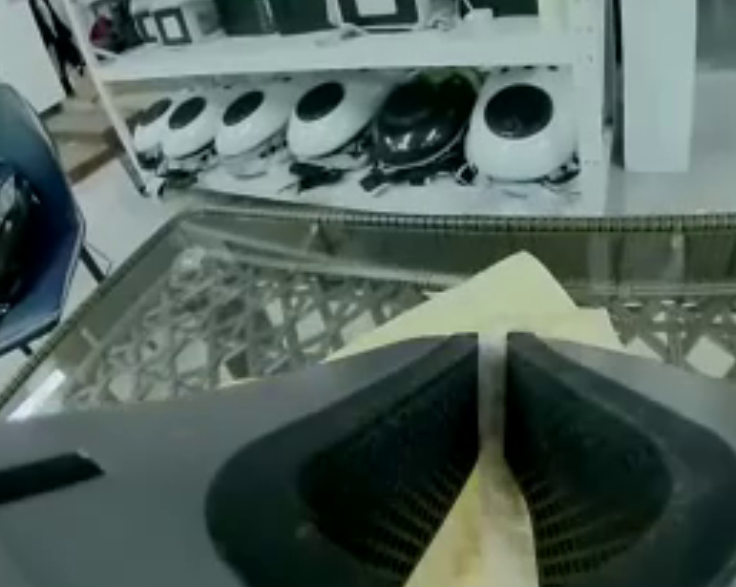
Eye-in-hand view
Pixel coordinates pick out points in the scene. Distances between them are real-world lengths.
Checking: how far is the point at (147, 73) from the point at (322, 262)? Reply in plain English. Around 5.1ft.
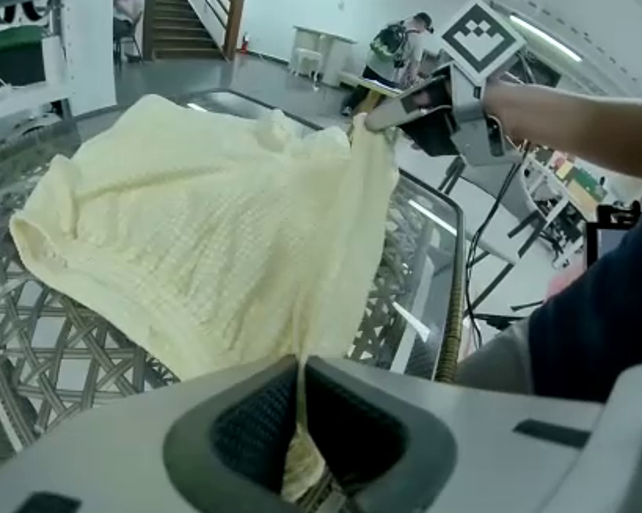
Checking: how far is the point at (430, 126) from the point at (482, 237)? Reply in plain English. Around 2.8ft.
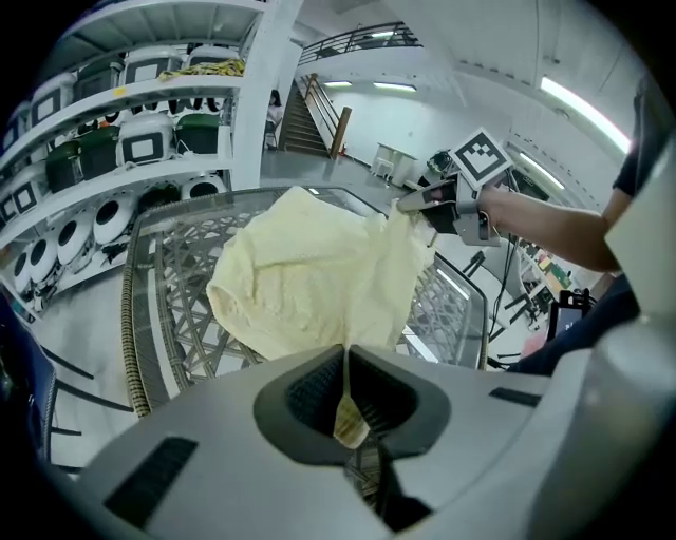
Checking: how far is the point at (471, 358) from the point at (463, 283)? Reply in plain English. Around 0.7ft.
